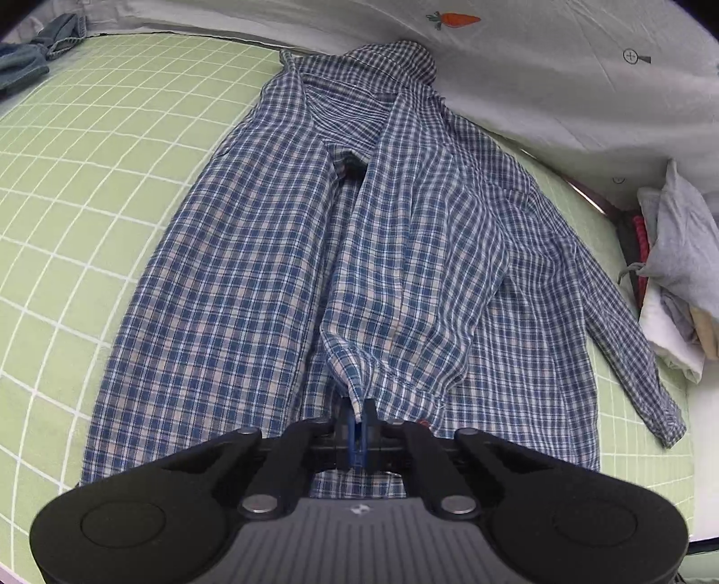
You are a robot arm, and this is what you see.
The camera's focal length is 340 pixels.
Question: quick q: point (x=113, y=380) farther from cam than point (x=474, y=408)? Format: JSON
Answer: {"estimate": false}

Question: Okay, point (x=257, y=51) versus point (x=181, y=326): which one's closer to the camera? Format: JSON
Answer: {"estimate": "point (x=181, y=326)"}

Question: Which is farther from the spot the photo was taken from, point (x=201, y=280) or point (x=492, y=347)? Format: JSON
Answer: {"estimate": "point (x=492, y=347)"}

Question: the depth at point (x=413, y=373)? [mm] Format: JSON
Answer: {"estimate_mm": 200}

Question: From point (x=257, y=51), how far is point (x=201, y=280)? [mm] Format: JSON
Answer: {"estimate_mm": 419}

